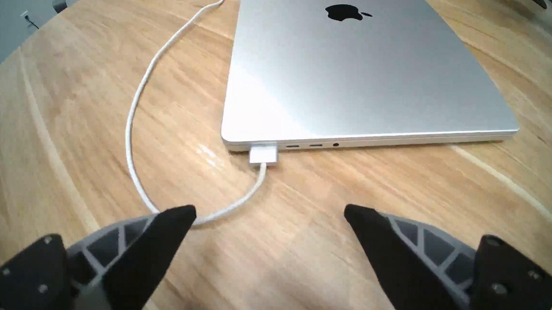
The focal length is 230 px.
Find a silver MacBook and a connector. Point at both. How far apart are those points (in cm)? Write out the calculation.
Silver MacBook: at (344, 59), depth ≈ 18.3 cm
Connector: at (261, 153), depth ≈ 14.6 cm
Offset across the image ≈ 9.9 cm
Depth offset = 18.3 − 14.6 = 3.7 cm
Total distance = √(offset across the image² + depth offset²) = √(9.9² + 3.7²) = 10.6 cm
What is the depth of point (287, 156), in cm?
15.6
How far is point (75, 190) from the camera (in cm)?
15.1
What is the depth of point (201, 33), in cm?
24.9
